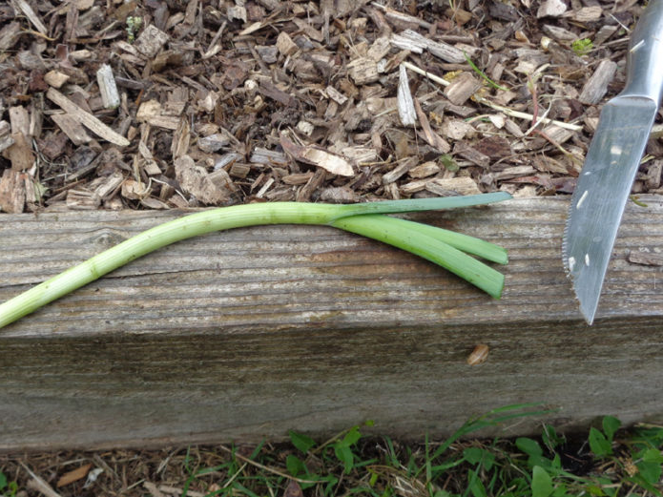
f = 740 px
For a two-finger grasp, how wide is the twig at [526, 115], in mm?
about 4 millimeters
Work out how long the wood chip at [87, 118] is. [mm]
about 57 millimeters
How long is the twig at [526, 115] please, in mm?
about 65 millimeters
